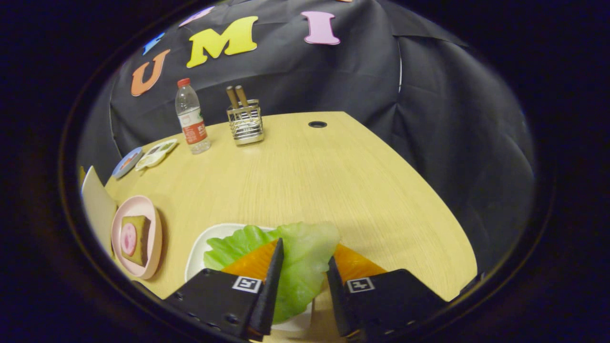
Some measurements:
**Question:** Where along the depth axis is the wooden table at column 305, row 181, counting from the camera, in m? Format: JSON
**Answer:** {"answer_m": 0.241}

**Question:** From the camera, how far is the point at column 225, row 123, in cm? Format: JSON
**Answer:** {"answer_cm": 51.4}

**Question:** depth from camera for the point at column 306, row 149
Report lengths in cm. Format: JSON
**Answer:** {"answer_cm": 31.9}

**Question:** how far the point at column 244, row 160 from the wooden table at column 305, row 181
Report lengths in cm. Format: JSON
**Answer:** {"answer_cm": 14.5}

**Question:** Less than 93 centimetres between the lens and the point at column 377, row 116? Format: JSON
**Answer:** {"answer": true}

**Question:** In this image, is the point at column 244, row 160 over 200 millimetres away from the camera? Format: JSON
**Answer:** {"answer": true}

